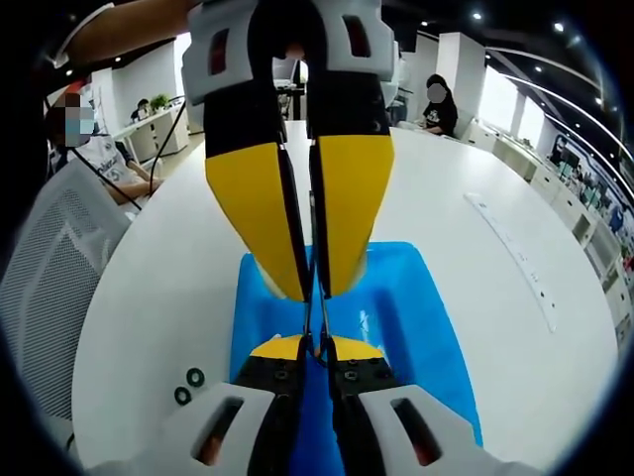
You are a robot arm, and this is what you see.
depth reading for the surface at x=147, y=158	100.1 in
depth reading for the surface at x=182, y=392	3.9 in
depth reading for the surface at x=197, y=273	7.0 in
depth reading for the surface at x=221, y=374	4.6 in
